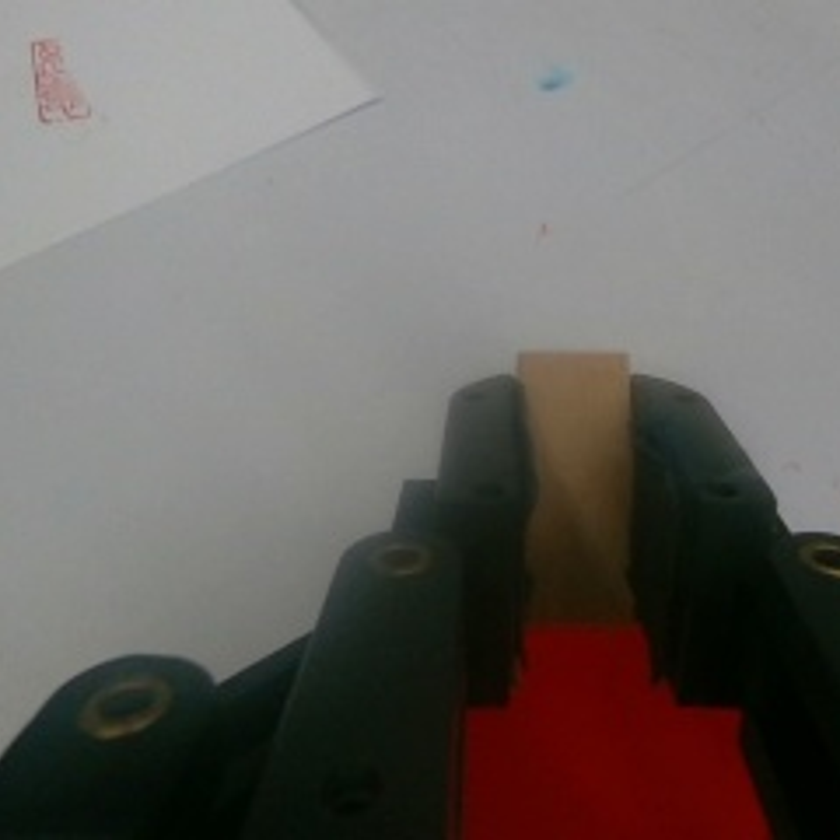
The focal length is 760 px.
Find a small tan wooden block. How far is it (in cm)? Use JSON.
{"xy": [575, 435], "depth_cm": 9.9}
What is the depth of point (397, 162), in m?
0.212
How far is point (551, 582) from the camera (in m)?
0.094
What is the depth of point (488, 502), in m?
0.079
